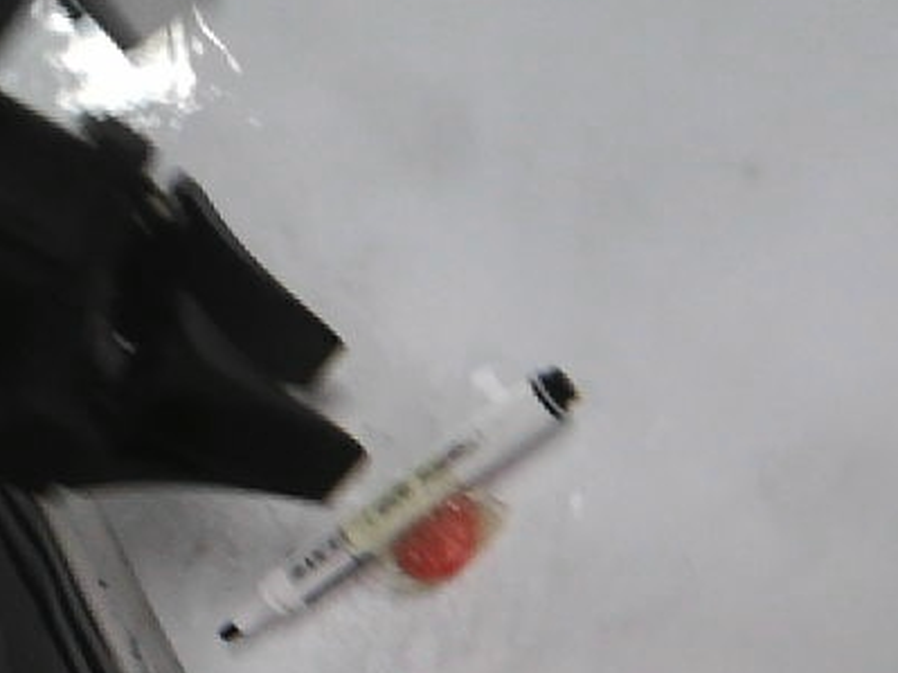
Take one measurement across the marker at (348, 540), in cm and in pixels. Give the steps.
Actual size ~ 14.4 cm
Edges: (219, 633), (571, 382)
Apparent size = sqrt((571 - 219)**2 + (633 - 382)**2) = 432 px
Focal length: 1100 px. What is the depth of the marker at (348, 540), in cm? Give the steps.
Depth = focal length * actual size / apparent size = 1100 * 14.4 / 432 = 36.7 cm
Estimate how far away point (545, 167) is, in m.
0.36
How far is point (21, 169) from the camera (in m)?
0.25
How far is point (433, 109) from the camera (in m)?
0.39
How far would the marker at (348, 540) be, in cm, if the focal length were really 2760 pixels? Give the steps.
Depth = focal length * actual size / apparent size = 2760 * 14.4 / 432 = 92.0 cm
